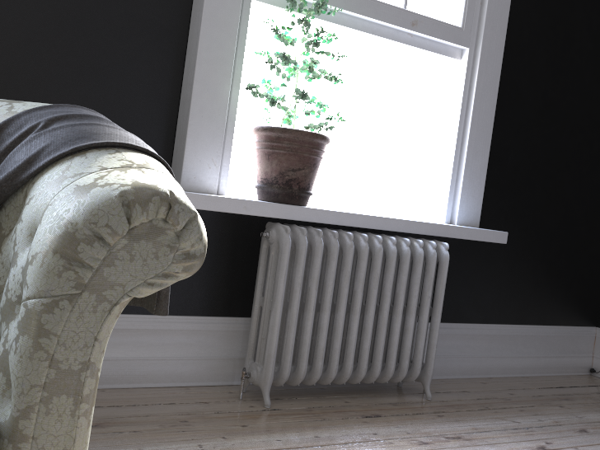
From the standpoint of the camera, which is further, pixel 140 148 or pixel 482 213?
pixel 482 213

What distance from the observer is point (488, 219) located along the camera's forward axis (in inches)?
174

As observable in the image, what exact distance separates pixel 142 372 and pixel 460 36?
2.43 meters

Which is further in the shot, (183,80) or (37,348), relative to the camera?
(183,80)

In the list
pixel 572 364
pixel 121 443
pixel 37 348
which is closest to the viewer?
pixel 37 348

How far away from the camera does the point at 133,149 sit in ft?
6.18

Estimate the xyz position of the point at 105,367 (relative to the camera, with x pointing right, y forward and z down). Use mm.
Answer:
(-855, 3250, 626)

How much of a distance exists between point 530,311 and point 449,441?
71.2 inches

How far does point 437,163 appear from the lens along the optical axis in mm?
4322

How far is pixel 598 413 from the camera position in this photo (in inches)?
156

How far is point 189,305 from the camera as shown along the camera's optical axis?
11.4ft

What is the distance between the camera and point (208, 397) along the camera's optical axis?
3326 millimetres

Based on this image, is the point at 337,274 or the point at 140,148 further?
the point at 337,274

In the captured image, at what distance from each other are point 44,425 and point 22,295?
0.28 m

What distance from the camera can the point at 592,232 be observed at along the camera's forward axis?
4.93 metres

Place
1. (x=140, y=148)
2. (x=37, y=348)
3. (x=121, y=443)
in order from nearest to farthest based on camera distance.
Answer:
1. (x=37, y=348)
2. (x=140, y=148)
3. (x=121, y=443)

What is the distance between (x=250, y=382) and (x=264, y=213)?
779mm

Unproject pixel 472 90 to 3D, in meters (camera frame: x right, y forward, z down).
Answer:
(0.97, 4.08, -0.76)

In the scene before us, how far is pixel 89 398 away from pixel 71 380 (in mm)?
60

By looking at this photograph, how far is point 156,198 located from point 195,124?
1.73 m

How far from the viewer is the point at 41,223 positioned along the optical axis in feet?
5.33

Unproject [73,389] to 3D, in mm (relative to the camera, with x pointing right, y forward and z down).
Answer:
(-466, 1524, 339)

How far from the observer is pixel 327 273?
11.2ft
